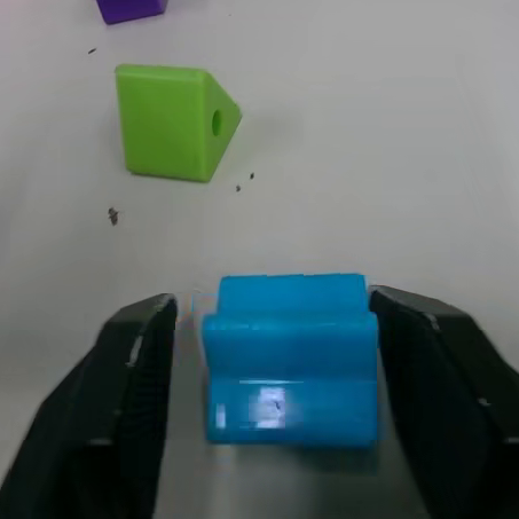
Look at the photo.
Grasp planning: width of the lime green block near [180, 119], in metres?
That'd be about 0.036 m.

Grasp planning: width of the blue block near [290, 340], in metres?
That'd be about 0.031 m.

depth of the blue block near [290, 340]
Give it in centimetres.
8.2 cm or so.

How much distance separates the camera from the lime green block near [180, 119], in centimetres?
Estimated at 13.2 cm.

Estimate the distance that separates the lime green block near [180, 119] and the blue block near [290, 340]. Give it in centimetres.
Close to 8.0 cm.

